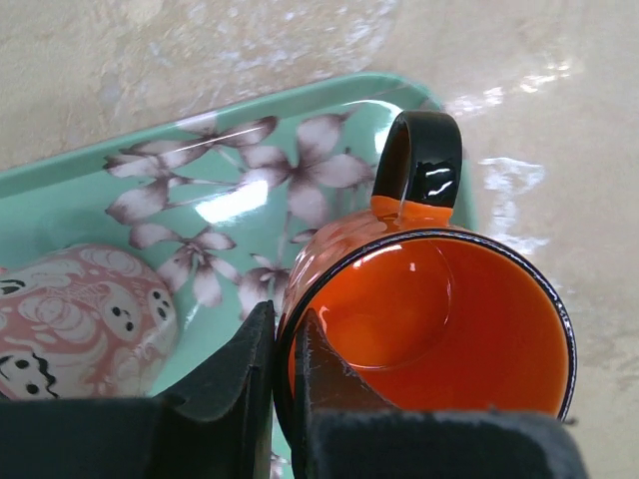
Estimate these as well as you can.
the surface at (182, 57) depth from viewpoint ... 8.0 inches
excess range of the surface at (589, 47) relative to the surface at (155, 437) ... 6.7 inches
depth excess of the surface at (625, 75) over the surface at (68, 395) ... 2.8 inches
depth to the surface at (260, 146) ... 8.3 inches
